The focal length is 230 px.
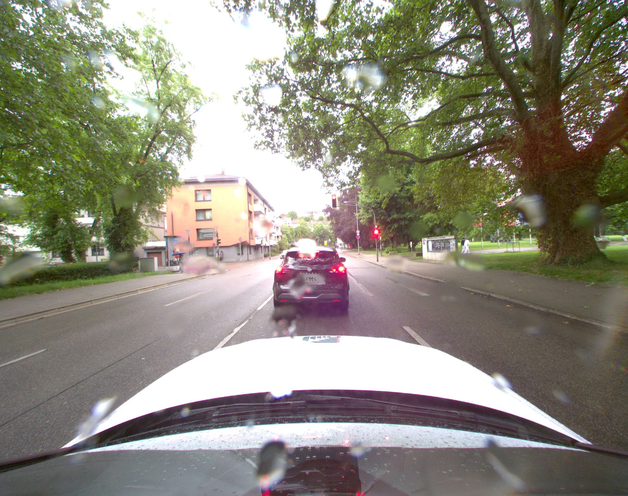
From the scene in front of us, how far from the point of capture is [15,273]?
11.4m

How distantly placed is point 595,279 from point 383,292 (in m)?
6.12

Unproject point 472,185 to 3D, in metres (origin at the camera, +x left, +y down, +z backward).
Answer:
(-11.18, -4.35, -17.01)

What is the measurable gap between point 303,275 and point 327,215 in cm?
6013

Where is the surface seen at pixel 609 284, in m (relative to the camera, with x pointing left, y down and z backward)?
(-7.97, 1.03, -6.44)

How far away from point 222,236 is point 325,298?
31943 mm

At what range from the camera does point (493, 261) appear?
13.6 m

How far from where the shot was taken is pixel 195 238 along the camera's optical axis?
33720 millimetres

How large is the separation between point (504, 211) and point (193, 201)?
35.8 m

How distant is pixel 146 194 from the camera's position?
624 inches

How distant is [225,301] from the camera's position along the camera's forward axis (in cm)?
719

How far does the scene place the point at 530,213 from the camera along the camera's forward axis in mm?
8917

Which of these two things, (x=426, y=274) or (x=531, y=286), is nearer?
(x=531, y=286)

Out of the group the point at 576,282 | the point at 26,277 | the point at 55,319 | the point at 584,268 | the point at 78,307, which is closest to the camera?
the point at 55,319

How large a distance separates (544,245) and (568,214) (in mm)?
1375

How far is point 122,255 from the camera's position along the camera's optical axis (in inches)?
689

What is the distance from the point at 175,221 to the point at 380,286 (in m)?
33.8

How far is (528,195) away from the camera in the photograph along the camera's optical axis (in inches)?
369

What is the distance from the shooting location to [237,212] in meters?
33.9

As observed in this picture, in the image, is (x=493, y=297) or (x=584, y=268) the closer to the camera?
(x=493, y=297)

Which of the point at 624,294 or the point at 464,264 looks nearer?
the point at 624,294

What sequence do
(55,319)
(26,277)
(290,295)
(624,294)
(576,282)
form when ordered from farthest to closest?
(26,277), (576,282), (55,319), (624,294), (290,295)

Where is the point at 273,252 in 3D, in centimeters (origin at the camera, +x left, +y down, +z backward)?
(1004, 131, -5251)
